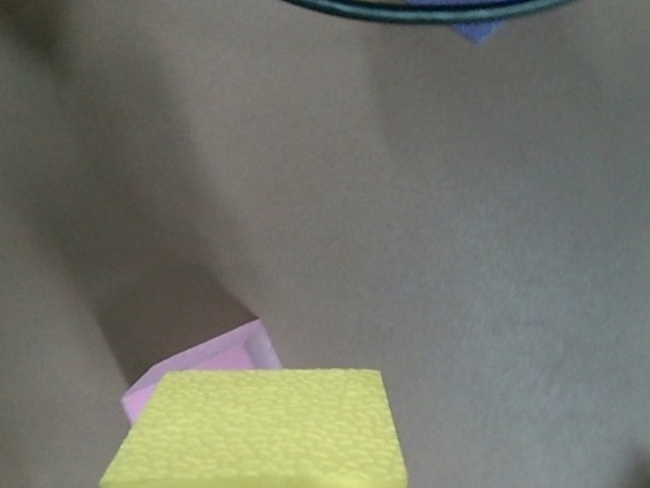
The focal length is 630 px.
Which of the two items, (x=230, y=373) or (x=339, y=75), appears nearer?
(x=230, y=373)

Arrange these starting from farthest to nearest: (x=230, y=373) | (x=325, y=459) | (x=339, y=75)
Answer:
(x=339, y=75), (x=230, y=373), (x=325, y=459)

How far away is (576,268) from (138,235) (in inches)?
8.58

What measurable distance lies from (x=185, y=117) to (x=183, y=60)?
0.027 meters

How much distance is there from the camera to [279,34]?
305mm

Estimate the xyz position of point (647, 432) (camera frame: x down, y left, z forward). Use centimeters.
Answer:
(9.7, -16.6, 31.9)

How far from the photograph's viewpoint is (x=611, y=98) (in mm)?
309

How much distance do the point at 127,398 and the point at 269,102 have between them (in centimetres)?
15.2

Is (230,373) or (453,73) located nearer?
(230,373)

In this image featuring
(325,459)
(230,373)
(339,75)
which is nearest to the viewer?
(325,459)

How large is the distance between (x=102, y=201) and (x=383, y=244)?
14.0 centimetres

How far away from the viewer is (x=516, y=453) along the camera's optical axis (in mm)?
319

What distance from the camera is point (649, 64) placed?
12.15 inches

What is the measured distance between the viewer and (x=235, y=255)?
311 millimetres

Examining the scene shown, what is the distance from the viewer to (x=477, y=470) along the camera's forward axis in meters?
0.320

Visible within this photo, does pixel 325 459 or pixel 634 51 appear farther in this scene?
pixel 634 51

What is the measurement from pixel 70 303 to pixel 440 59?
218 mm

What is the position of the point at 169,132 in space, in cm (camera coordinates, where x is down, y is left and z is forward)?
(-5.4, 7.6, 30.7)

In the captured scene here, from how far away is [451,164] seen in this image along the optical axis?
0.310 m

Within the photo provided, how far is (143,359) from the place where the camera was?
313mm

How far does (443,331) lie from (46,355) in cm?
20.2

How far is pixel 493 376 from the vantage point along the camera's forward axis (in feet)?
1.040

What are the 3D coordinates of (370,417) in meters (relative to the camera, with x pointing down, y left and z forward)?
(0.041, -0.011, 0.148)
